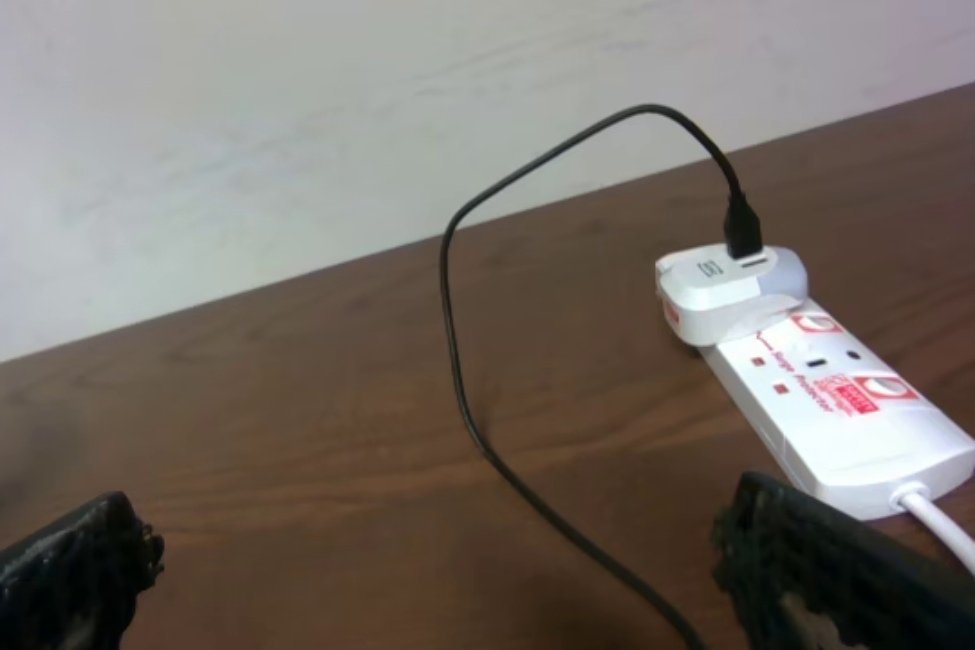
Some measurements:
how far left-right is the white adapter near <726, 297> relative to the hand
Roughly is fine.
Right 16 centimetres.
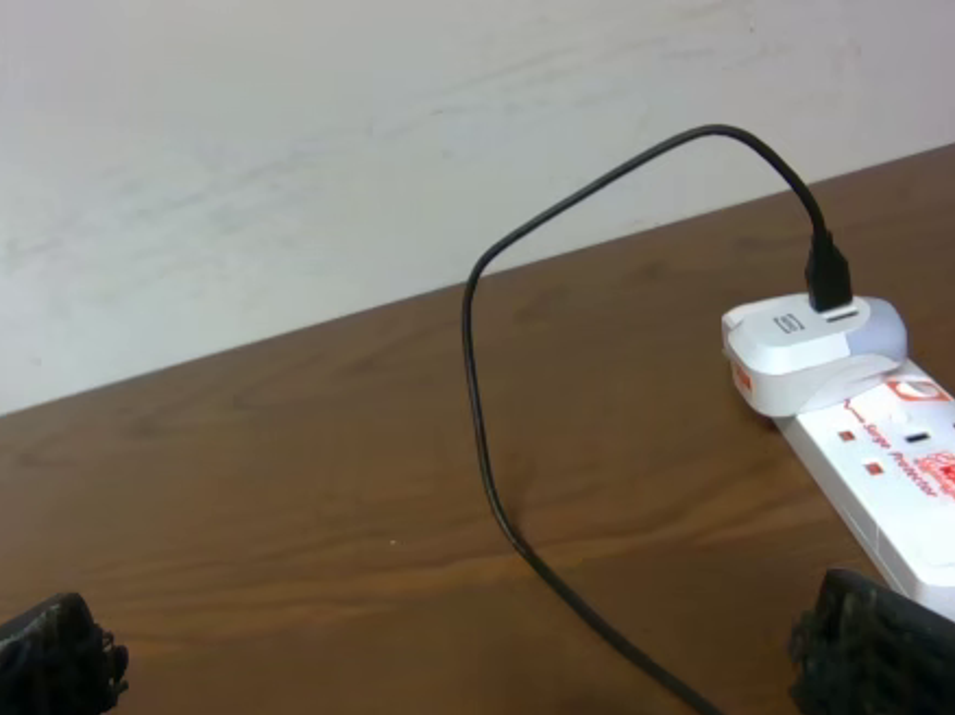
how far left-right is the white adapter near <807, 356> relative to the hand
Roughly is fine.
Right 16 centimetres.
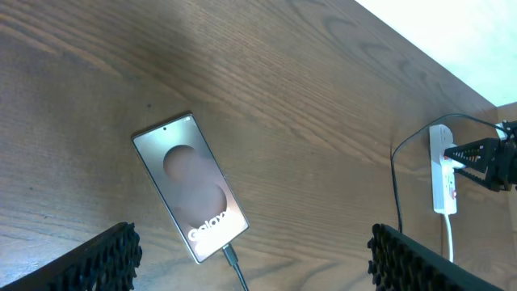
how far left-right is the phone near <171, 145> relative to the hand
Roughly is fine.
Left 10 centimetres.
